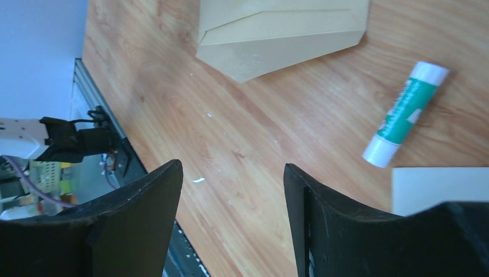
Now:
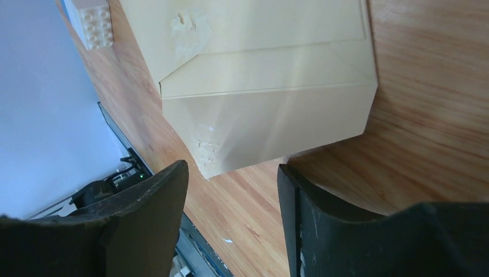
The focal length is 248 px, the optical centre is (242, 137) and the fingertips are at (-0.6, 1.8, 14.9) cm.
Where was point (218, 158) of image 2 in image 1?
[258, 68]
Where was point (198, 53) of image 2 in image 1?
[263, 10]
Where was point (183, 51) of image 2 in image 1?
[248, 8]
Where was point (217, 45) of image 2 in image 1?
[284, 5]
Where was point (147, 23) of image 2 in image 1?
out of view
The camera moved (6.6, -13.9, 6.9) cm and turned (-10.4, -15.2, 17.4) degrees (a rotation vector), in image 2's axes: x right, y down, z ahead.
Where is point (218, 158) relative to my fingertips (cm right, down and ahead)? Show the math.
Match in image 1: (258, 68)
Lens distortion: small
With the camera's turn undone = (258, 68) rotated by (10.4, 15.2, -17.4) degrees = (298, 0)
Parallax in y = 0 - 158 = -158 px
Pixels from centre = 0 - 137 = -137 px
Depth = (focal length * move down - pixels from centre * move ahead) / parallax = (248 * (-13.9) - (-137) * 6.9) / (-158) = (-3447.2 - (-945.3)) / (-158) = -2501.9 / (-158) = 15.8 cm
Right of the camera = (x - centre x) * depth / focal length = (218 - 242) * 15.8 / 248 = -1.5 cm
Down from the camera = (y - centre y) * depth / focal length = (158 - 137) * 15.8 / 248 = 1.3 cm
Offset = (right, down, depth) - fingertips = (-1.5, 1.3, 15.8) - (-0.6, 1.8, 14.9) = (-0.9, -0.5, 0.9) cm
Is that point where the fingertips would close? maybe
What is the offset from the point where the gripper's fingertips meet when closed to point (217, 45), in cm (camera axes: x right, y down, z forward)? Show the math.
Match in image 1: (284, 5)
Lens distortion: small
With the camera's turn undone = (284, 5) rotated by (10.4, 15.2, -17.4) degrees = (307, -91)
Parallax in y = -91 - 45 = -136 px
Pixels from centre = -91 - 137 = -228 px
Depth = (focal length * move down - pixels from centre * move ahead) / parallax = (248 * (-13.9) - (-228) * 6.9) / (-136) = (-3447.2 - (-1573.2)) / (-136) = -1874 / (-136) = 13.8 cm
Right of the camera = (x - centre x) * depth / focal length = (217 - 242) * 13.8 / 248 = -1.4 cm
Down from the camera = (y - centre y) * depth / focal length = (45 - 137) * 13.8 / 248 = -5.1 cm
Offset = (right, down, depth) - fingertips = (-1.4, -5.1, 13.8) - (-0.6, 1.8, 14.9) = (-0.8, -6.9, -1.1) cm
Is that point where the fingertips would close? no
